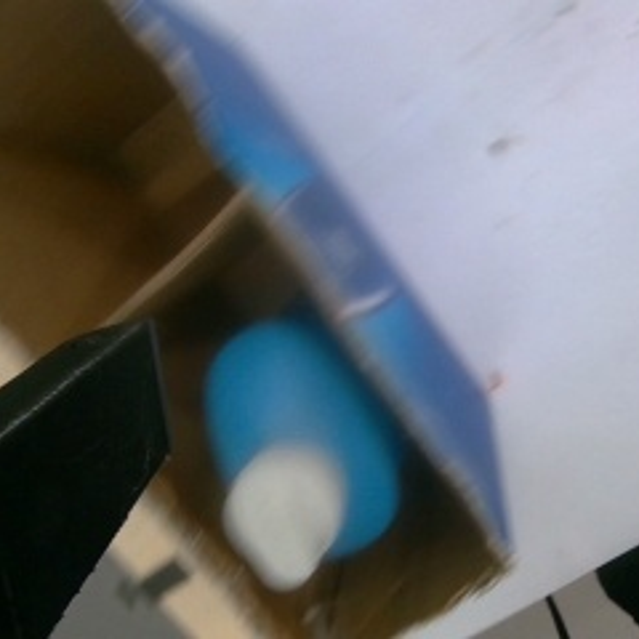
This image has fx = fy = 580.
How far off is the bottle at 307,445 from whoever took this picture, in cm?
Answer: 17.4
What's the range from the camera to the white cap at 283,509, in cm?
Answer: 15.6
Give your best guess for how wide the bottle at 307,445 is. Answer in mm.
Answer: 56
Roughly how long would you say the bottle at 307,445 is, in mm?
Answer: 82
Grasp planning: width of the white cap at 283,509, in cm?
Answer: 3.2
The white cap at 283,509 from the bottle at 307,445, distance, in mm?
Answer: 22
